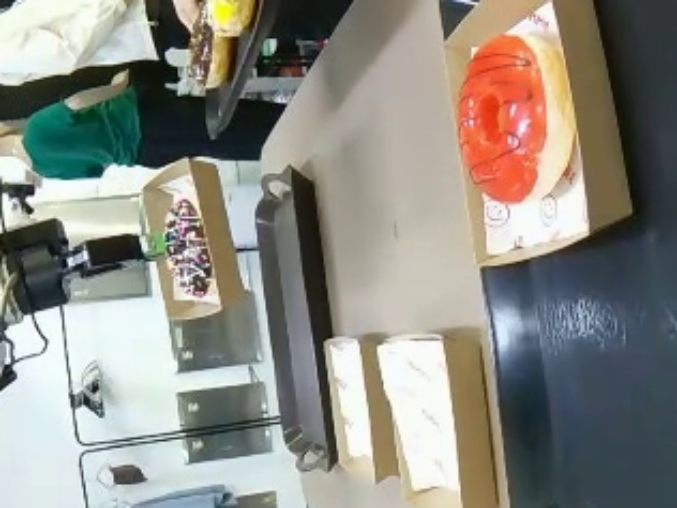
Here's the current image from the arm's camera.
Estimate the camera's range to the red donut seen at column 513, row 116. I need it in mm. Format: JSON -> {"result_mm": 393}
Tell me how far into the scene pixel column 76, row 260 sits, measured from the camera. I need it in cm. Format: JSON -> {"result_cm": 73.6}
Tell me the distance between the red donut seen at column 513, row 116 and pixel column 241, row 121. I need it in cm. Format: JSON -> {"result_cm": 269.4}
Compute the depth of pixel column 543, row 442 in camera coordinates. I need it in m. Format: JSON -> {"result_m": 0.445}
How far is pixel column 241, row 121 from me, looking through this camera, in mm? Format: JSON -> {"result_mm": 3007}
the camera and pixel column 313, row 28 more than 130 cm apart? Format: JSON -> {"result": true}
